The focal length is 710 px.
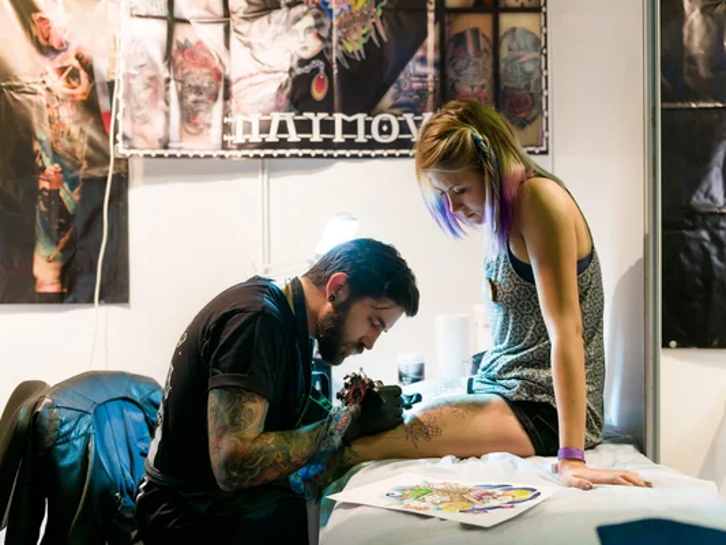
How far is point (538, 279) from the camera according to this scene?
1.48m

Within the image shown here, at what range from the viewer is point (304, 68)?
2525mm

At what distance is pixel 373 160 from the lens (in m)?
2.57

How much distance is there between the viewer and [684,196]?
2.24 m

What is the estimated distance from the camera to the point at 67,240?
261 cm

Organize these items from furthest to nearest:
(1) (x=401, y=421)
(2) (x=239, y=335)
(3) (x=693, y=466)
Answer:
1. (3) (x=693, y=466)
2. (1) (x=401, y=421)
3. (2) (x=239, y=335)

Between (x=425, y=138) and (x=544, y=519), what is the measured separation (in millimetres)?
890

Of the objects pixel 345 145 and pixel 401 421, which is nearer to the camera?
pixel 401 421

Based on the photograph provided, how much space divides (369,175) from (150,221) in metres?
0.83

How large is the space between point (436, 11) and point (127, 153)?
1.22 meters

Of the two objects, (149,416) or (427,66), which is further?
(427,66)

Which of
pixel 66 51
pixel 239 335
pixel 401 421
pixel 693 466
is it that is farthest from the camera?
pixel 66 51

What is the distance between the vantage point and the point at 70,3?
8.45ft

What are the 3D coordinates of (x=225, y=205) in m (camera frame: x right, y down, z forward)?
(-0.51, -0.25, 2.62)

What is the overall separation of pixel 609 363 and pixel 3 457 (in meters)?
1.81

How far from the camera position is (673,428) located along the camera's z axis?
2.22 m

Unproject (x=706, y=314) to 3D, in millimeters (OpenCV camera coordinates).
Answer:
(1077, 130, 2222)

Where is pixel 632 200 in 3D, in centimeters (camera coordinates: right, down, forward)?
(91, -24, 238)

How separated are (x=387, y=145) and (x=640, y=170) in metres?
0.87

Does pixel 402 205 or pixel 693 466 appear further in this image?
pixel 402 205

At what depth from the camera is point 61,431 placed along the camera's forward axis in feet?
4.73

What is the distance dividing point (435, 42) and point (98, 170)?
4.30 ft

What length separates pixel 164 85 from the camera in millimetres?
2543
